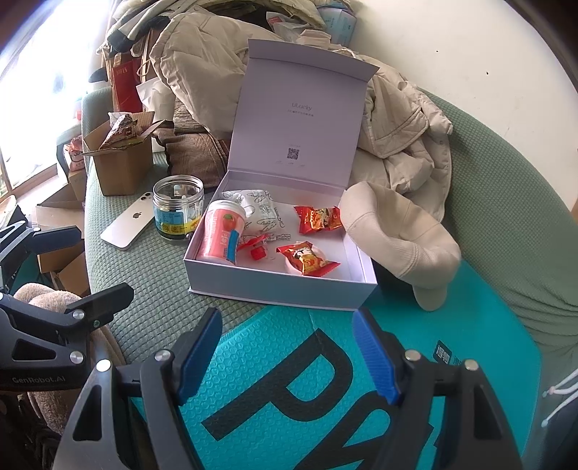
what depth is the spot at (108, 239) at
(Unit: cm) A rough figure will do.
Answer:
Somewhere near 27 centimetres.
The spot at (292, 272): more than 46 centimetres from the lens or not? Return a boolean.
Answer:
False
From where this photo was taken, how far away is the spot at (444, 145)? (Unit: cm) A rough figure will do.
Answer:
It's about 40 centimetres away.
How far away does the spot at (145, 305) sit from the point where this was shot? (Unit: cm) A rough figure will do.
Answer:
It's 22 centimetres away.
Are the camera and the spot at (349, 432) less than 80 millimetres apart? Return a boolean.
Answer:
False
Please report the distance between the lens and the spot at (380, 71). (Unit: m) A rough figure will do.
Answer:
It's roughly 0.39 metres from the lens.
